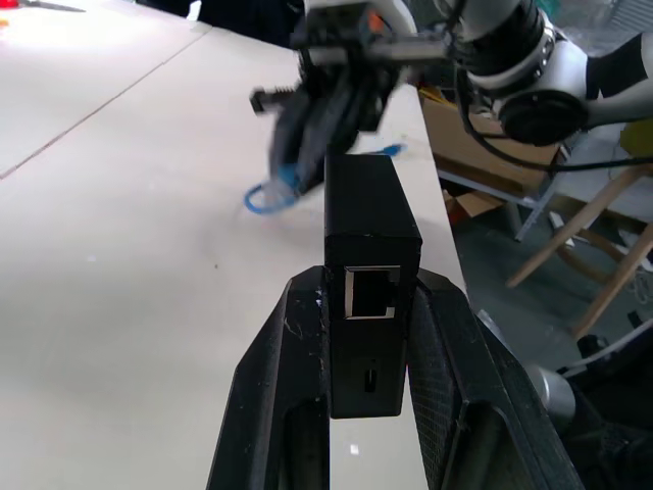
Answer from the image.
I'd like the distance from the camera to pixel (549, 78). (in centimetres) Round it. Around 28 centimetres.
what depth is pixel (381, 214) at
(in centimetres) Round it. Around 9 centimetres.
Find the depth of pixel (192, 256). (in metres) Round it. Around 0.28 metres.
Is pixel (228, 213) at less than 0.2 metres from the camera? No.
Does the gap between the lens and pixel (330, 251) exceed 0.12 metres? No.
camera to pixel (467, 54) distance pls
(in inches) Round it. Around 11 inches.
